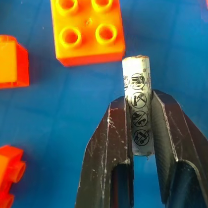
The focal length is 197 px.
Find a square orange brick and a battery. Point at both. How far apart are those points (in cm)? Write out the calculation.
Square orange brick: at (88, 18), depth ≈ 9.0 cm
Battery: at (138, 121), depth ≈ 9.5 cm
Gap across the image ≈ 5.3 cm
Depth gap = 9.5 − 9.0 = 0.5 cm
Total distance = √(gap across the image² + depth gap²) = √(5.3² + 0.5²) = 5.3 cm
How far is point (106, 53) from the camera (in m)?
0.089
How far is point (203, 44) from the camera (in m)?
0.113
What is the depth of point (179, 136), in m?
0.065
